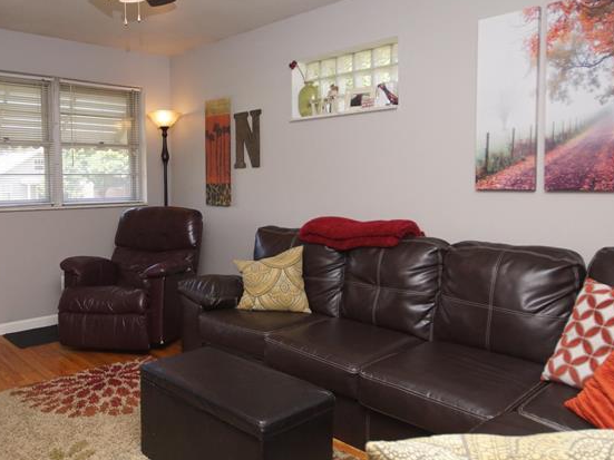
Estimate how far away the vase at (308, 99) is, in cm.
377.8
